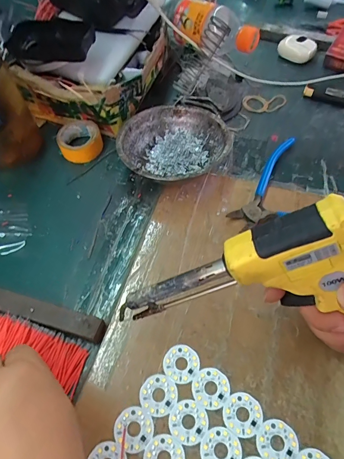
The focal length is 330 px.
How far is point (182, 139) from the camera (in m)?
0.372
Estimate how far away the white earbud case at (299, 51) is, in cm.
50.4
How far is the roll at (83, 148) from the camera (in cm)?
42.4
